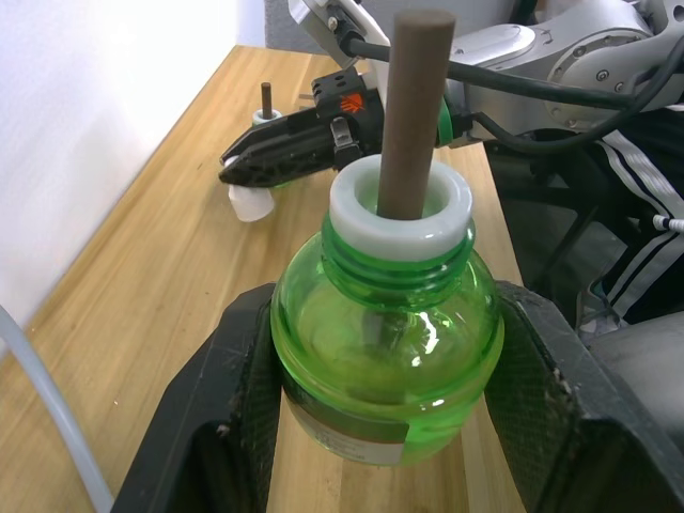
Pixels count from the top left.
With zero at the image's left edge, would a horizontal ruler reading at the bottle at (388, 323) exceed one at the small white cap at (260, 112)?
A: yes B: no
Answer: A
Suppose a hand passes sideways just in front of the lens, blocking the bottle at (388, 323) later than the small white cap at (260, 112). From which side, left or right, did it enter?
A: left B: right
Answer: A
